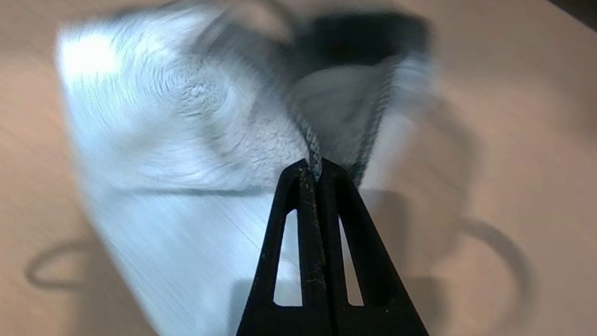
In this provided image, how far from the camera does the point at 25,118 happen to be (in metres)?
0.22

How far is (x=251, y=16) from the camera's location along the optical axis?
0.20 m

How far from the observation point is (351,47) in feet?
0.67

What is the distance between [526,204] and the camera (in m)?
0.21

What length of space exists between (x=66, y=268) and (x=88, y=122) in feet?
0.31

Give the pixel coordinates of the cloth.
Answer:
(171, 152)

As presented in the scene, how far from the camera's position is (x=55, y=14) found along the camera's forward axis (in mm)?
206

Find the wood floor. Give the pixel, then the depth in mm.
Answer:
(578, 184), 211 mm

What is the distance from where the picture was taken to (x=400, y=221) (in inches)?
8.67

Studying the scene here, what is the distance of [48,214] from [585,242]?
0.925 feet

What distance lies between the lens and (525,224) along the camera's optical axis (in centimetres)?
21.7

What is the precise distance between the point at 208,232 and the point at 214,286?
0.03 metres

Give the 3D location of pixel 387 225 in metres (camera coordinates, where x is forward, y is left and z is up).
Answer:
(0.221, -0.046, -0.030)

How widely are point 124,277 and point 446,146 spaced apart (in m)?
0.19

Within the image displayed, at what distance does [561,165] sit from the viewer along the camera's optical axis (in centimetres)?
21.0

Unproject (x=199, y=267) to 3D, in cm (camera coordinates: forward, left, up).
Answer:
(20.9, 4.9, -5.0)
